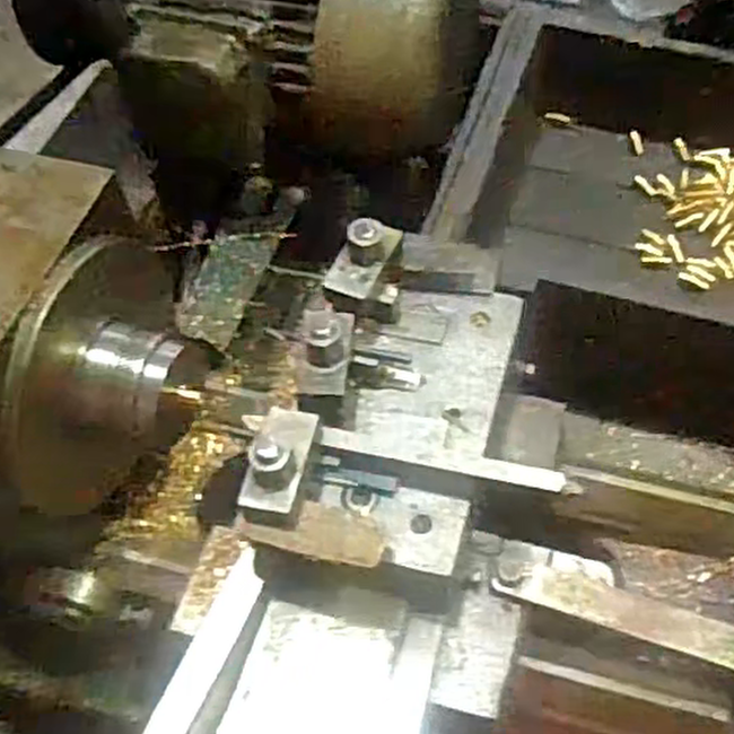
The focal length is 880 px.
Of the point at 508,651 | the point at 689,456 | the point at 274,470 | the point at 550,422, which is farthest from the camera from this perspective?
the point at 689,456

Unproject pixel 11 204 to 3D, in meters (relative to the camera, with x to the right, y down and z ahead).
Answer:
(-0.174, -0.080, 0.448)

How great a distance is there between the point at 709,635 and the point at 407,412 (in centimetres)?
19.8

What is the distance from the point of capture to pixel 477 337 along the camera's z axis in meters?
0.508

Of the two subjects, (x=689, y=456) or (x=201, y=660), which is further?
(x=689, y=456)

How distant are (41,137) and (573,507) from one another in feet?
1.700

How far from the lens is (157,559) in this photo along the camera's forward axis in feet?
1.730

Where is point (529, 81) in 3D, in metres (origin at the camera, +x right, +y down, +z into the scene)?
(0.156, -0.275, 0.829)

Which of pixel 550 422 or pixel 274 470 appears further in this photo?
pixel 550 422

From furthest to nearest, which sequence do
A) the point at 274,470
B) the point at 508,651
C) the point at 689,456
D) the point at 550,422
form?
the point at 689,456, the point at 550,422, the point at 508,651, the point at 274,470

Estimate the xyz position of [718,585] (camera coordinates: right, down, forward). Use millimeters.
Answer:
(209, 130, 508)

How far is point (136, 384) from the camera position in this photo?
45.0 cm

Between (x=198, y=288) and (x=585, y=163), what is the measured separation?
1.260 feet

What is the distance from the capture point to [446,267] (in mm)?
525

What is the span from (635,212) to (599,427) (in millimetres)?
210

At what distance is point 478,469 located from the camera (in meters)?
0.436

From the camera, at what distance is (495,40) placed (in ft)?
2.504

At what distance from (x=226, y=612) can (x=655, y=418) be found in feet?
1.324

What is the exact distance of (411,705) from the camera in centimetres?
45.3

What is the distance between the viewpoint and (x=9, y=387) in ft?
1.360

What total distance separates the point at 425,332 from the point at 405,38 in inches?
9.09

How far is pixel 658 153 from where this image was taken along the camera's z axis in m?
0.808

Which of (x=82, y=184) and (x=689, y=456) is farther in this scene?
(x=689, y=456)
